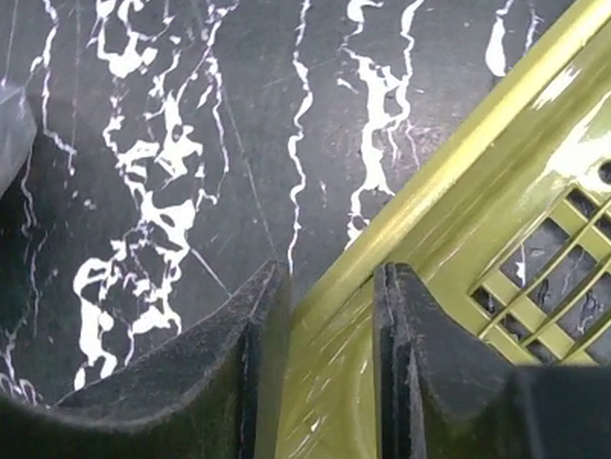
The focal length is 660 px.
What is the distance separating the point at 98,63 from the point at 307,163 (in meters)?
0.118

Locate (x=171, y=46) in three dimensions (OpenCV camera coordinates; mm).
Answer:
(-65, -90, 328)

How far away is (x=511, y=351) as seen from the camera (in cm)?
27.9

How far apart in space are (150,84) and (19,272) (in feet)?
0.380

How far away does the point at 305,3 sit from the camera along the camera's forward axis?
0.313 metres

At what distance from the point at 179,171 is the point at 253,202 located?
0.133 feet

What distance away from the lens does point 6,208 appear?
13.72 inches

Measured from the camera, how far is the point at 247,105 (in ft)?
1.051

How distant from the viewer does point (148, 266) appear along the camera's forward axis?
33.3cm

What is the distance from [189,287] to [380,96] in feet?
0.426

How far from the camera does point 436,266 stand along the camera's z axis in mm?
279

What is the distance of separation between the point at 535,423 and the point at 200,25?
1.034ft

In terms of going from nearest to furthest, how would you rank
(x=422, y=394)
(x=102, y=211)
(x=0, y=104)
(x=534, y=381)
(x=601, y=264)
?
(x=534, y=381) → (x=422, y=394) → (x=601, y=264) → (x=0, y=104) → (x=102, y=211)

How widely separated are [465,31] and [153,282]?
0.631 feet

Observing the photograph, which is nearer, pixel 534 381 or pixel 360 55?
pixel 534 381

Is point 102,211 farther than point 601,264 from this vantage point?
Yes

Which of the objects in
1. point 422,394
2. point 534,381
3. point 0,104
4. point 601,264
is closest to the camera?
point 534,381

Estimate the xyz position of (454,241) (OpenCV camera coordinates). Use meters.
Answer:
(0.065, 0.005, 0.280)

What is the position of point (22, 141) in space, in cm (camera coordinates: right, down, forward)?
(-13.0, -4.1, 31.7)

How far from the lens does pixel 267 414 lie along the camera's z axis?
0.385ft

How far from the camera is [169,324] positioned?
13.06 inches

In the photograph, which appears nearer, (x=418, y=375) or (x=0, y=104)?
(x=418, y=375)

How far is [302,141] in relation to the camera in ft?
1.035
